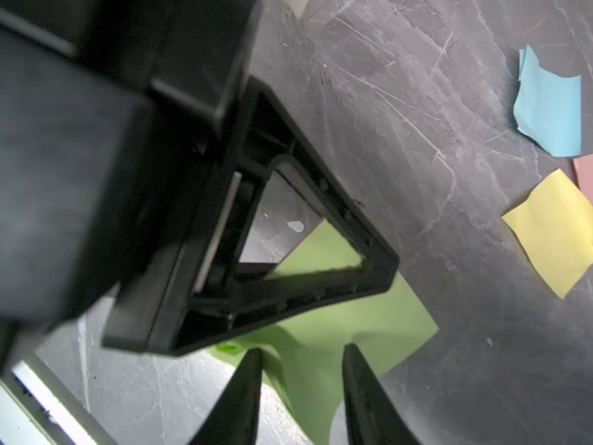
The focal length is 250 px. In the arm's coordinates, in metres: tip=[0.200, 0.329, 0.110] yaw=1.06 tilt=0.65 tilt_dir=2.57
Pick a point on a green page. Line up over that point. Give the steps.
Green page: at (387, 322)
Where the gripper would land: (289, 313)
Offset right in the picture ≈ 0.038 m
Offset up in the picture ≈ 0.012 m, after correcting for the viewing angle (in raw pixels, the point is below the landing spot)
Picture right, in the arm's axes = (cos(yaw), sin(yaw)) = (cos(1.06), sin(1.06)) = (0.489, 0.872)
Picture up, in the arm's axes = (-sin(yaw), cos(yaw)) = (-0.872, 0.489)
Move = offset right · picture right + offset up · picture up = 0.038 · (0.489, 0.872) + 0.012 · (-0.872, 0.489) = (0.008, 0.039) m
Goal = tip + move = (0.200, 0.329) + (0.008, 0.039) = (0.208, 0.368) m
Length of the move = √(0.008² + 0.039²) = 0.040 m
Lined up to begin with (within 0.02 m)? 0.040 ≥ 0.02, so no
